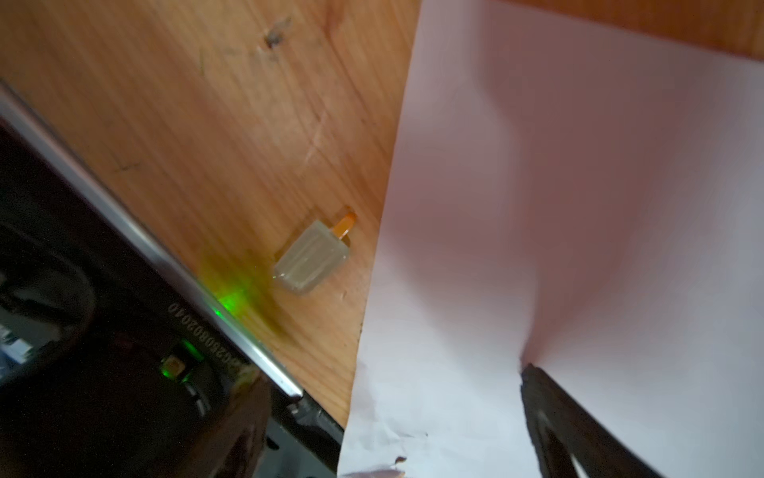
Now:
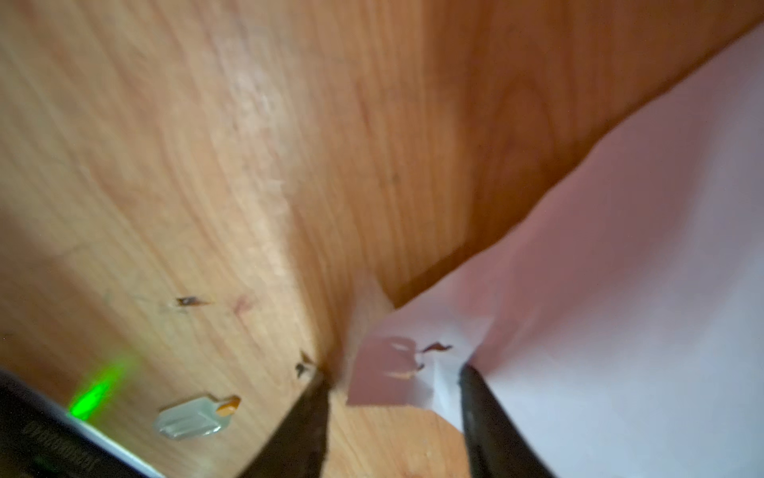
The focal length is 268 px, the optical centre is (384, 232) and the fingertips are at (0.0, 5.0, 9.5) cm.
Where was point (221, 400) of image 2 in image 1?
[335, 222]
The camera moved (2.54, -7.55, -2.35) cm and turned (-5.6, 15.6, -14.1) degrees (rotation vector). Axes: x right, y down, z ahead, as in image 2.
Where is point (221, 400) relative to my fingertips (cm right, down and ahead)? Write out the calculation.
In image 1: (335, 222)
Lens distortion: small
Corrected for the turn = (335, 222) rotated by (5.6, -15.6, 14.1) degrees = (261, 171)
Shift in y = 171 - 400 = -229 px
Pixels from centre = 171 - 232 = -61 px
Depth = (focal length * move down - pixels from centre * move ahead) / shift = (268 * (-7.55) - (-61) * (-2.35)) / (-229) = (-2023.4 - 143.35) / (-229) = -2166.75 / (-229) = 9.5 cm
Right of the camera ~ -5.8 cm
Down from the camera ~ 5.6 cm
From the fingertips = (right, down, depth) - fingertips = (-5.8, 5.6, 9.5) - (0.0, 5.0, 9.5) = (-5.8, 0.6, 0.0) cm
Between the fingers? no
